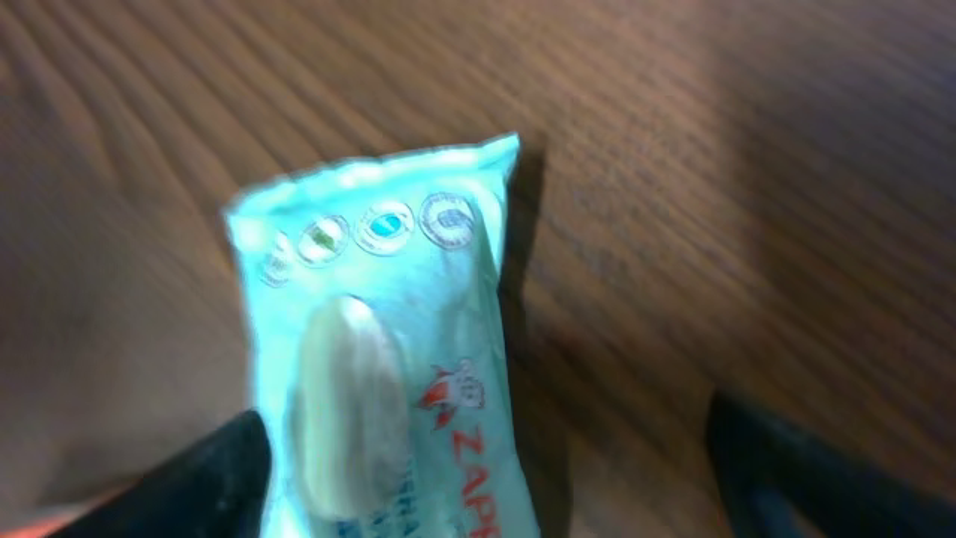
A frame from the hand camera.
**Find: distance between gripper tips and the teal packet at <366, 238>. Measure in centimeters.**
5.0 cm

